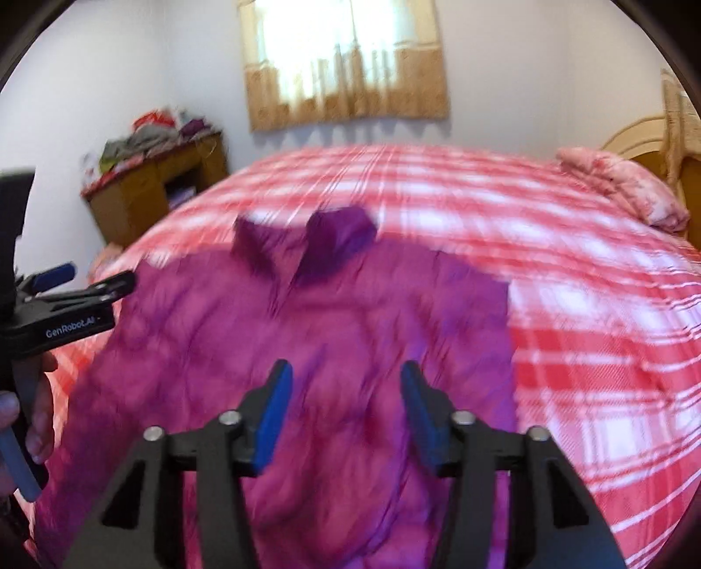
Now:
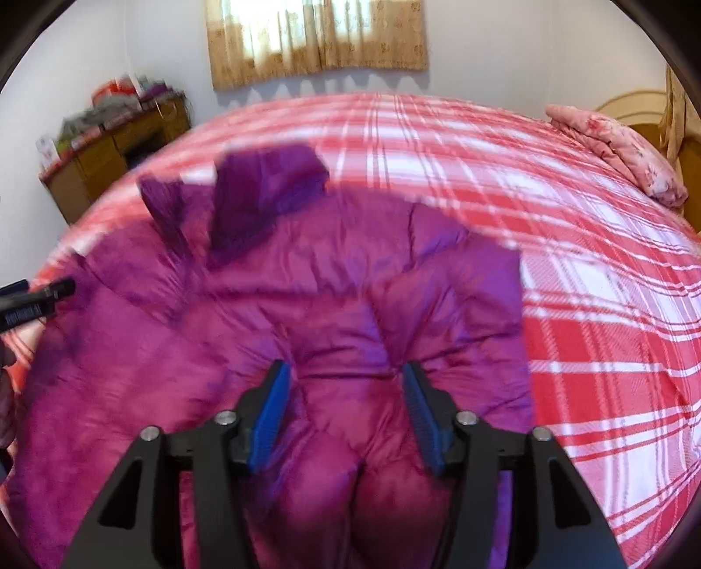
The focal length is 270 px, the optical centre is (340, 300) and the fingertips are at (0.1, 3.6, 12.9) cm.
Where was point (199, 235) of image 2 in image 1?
[284, 269]
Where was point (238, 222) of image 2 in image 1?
[318, 261]
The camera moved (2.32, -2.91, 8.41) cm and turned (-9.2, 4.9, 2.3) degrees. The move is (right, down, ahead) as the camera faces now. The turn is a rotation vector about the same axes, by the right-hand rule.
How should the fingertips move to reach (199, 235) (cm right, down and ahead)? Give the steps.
Same point in image 1: (284, 269)
Lens distortion: too large to triangulate
Estimated depth ≈ 19.7 cm
Right of the camera ≈ -11.7 cm
Down from the camera ≈ -5.4 cm
From the fingertips = (right, down, depth) − fingertips = (-11.7, -5.4, 19.7) − (0.1, 3.6, 12.9) = (-11.8, -9.0, 6.8) cm
Between the fingers? no
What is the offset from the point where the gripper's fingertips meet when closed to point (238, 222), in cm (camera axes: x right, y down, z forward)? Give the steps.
Same point in image 1: (318, 261)
Lens distortion: too large to triangulate
Estimated depth ≈ 16.8 cm
Right of the camera ≈ -6.9 cm
Down from the camera ≈ -5.3 cm
From the fingertips = (right, down, depth) − fingertips = (-6.9, -5.3, 16.8) − (0.1, 3.6, 12.9) = (-7.0, -8.9, 3.9) cm
Between the fingers? no
